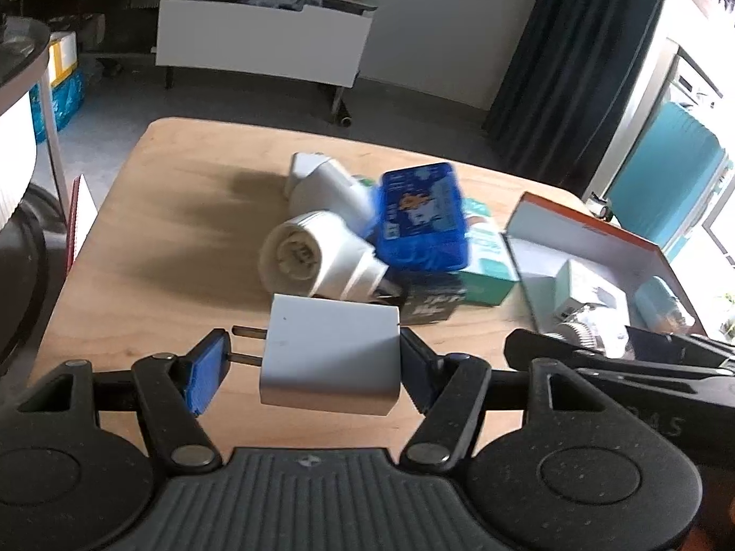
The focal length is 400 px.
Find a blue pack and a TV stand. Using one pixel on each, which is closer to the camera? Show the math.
Blue pack: pixel (422, 222), depth ≈ 24.7 cm
TV stand: pixel (185, 20), depth ≈ 91.0 cm
Comparison: 24.7 < 91.0
Answer: blue pack
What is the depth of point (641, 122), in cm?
117.5
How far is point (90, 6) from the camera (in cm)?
102.7
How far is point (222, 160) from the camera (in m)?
0.351
